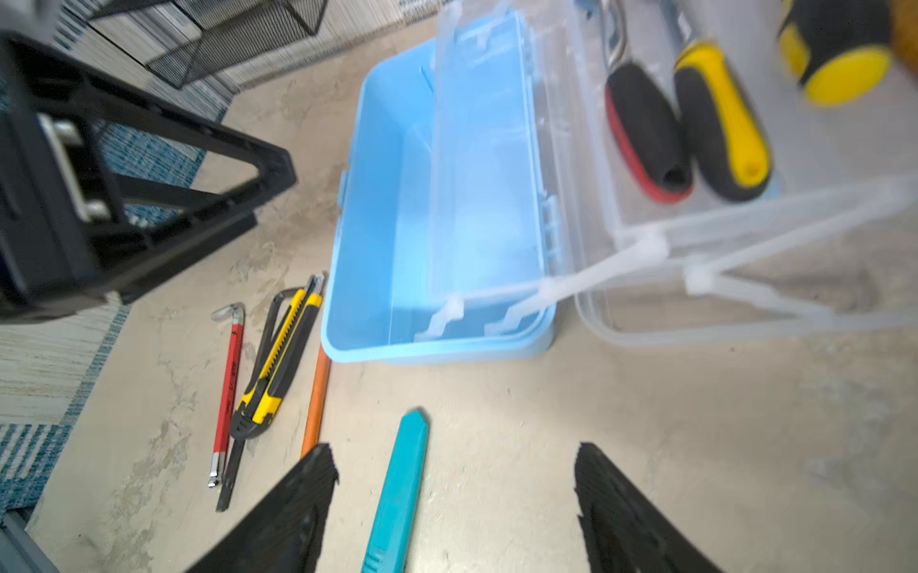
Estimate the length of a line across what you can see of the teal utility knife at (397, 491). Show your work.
Physical span ~ 2.7 cm
Edge pixels: (383, 488), (419, 497)
Apparent span = sqrt((419 - 383)**2 + (497 - 488)**2) = 37 px
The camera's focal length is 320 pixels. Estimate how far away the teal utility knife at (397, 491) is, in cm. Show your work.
Depth = focal length * physical span / apparent span = 320 * 2.7 / 37 = 23.4 cm
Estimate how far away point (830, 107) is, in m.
0.106
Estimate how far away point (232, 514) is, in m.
0.291
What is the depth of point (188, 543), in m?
0.300
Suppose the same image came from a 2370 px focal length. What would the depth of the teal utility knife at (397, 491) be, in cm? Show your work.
Depth = focal length * physical span / apparent span = 2370 * 2.7 / 37 = 172.9 cm
